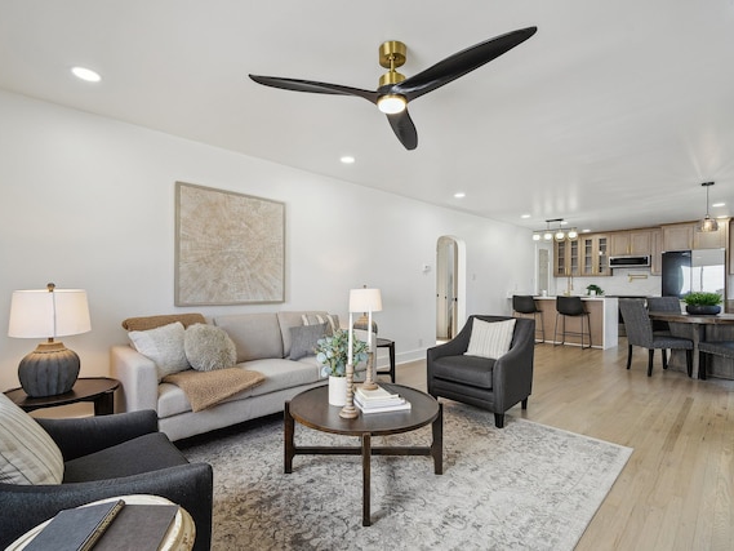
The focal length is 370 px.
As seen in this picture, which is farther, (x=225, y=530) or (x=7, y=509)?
(x=225, y=530)

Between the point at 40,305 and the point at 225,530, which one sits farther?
the point at 40,305

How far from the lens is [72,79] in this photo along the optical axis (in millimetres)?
2299

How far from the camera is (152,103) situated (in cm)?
261

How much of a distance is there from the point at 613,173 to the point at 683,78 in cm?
214

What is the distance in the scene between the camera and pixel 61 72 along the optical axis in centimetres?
223

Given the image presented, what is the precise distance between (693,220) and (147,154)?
30.0 ft

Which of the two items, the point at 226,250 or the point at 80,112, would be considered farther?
the point at 226,250

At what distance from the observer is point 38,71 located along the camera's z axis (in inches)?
87.2

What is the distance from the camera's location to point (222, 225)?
3.44 m

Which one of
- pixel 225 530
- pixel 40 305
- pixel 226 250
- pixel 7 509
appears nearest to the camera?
pixel 7 509

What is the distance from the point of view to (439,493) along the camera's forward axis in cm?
207

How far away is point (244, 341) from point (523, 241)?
22.6 feet

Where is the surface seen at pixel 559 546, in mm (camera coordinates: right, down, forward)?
(853, 1207, 1680)

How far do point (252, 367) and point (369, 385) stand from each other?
1.24 metres

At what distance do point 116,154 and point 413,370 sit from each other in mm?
3975

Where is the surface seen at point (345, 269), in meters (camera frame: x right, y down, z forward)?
(-0.28, -0.08, 4.61)

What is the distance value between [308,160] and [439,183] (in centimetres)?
177

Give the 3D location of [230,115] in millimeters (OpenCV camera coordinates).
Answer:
(-1053, -1227, 2798)

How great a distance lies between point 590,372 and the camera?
4935mm

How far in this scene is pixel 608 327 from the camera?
22.3 ft

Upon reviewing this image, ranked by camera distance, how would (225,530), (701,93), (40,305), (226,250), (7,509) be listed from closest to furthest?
(7,509) < (225,530) < (40,305) < (701,93) < (226,250)

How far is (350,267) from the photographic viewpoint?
4663mm
